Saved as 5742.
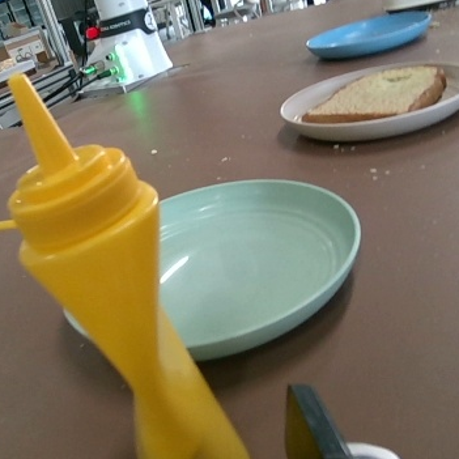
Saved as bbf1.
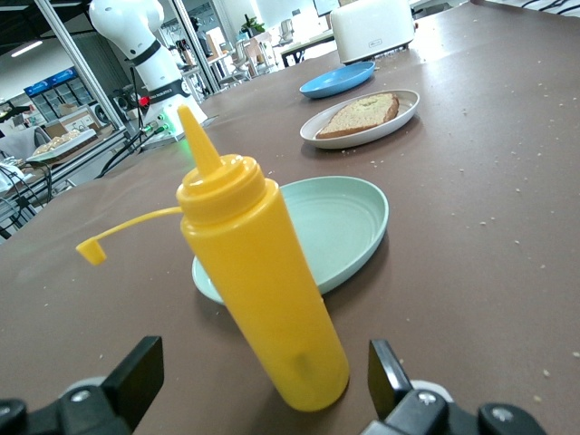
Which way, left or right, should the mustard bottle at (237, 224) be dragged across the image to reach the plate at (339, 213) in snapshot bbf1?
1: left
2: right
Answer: 2
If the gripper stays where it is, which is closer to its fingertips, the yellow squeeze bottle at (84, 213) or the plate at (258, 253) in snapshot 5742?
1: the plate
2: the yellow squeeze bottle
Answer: 2
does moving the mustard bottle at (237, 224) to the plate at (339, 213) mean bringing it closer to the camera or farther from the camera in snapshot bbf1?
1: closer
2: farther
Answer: 2
